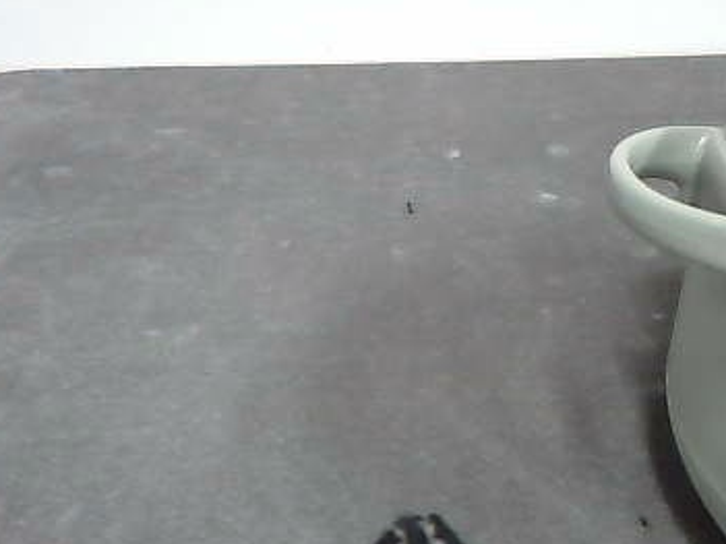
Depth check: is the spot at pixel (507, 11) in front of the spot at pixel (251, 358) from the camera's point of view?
No.
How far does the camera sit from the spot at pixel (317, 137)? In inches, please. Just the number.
24.9
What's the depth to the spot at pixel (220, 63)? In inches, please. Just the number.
31.3
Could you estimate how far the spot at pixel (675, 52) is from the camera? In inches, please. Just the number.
30.7
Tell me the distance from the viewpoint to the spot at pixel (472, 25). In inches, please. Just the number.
30.6
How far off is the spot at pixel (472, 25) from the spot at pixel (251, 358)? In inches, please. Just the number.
18.4
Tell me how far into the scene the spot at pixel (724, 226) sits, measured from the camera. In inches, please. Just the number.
8.1
